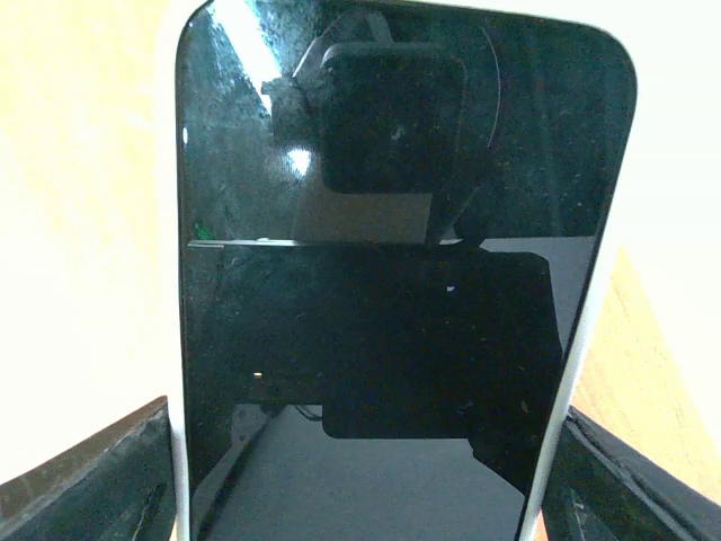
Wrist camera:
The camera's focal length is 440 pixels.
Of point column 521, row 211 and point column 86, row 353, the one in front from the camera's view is point column 521, row 211.
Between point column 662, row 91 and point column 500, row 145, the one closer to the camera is point column 500, row 145.
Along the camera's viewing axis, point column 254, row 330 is 8 cm out.
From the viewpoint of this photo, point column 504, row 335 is 8 cm away.
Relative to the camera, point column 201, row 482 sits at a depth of 9 cm.
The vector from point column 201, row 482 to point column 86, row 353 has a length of 24 cm.
